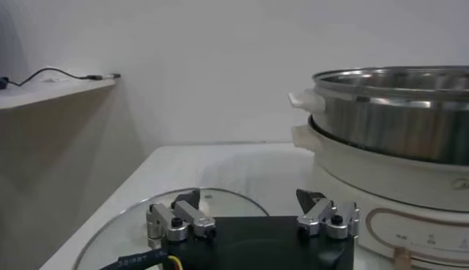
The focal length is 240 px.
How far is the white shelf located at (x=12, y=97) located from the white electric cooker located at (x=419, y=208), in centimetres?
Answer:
63.3
